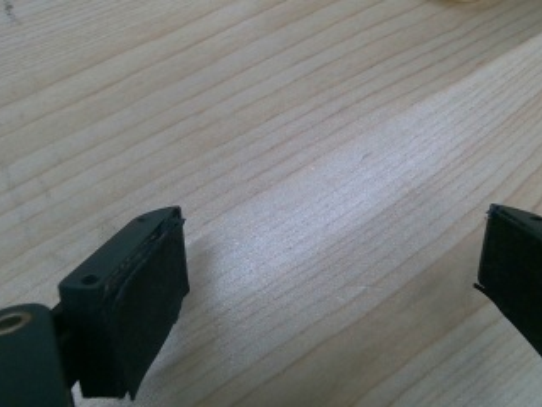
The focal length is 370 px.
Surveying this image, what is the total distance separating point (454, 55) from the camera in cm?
13.8

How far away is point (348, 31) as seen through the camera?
5.60 inches

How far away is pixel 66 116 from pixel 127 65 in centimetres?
2.8

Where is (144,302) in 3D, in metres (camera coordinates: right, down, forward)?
(-0.025, 0.020, 0.075)

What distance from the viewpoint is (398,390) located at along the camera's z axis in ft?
0.328

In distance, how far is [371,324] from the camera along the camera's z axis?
10.6 centimetres

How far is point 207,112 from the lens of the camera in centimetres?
13.1

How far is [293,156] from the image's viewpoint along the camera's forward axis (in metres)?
0.125

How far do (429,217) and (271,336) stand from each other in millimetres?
62

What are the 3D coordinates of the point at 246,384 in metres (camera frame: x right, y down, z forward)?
(-0.007, 0.050, 0.102)

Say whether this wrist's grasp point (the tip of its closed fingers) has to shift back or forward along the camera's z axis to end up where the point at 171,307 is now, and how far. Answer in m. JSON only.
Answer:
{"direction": "back", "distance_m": 0.025}

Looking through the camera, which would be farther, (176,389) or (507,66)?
(507,66)

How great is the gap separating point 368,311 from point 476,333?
3.3cm

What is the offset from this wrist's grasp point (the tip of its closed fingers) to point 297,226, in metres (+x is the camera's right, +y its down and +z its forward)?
(-0.008, 0.000, 0.004)

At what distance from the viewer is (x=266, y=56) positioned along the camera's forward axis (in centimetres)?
13.9

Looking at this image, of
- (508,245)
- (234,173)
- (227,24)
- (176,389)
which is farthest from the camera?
(227,24)

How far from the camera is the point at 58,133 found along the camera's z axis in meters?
0.129

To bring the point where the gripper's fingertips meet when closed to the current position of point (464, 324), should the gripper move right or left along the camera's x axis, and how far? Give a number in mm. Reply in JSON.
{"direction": "right", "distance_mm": 41}

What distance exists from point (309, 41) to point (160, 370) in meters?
0.124

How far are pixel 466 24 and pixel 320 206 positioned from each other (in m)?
0.100

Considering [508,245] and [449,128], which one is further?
[449,128]

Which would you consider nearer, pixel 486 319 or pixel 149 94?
pixel 486 319

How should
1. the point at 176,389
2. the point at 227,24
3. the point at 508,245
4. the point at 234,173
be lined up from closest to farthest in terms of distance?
the point at 508,245
the point at 176,389
the point at 234,173
the point at 227,24

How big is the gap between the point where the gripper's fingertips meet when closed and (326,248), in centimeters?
0.7

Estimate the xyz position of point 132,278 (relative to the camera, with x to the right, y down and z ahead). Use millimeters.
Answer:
(-26, 14, 70)

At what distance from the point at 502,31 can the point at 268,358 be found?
152mm

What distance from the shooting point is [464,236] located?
0.114 metres
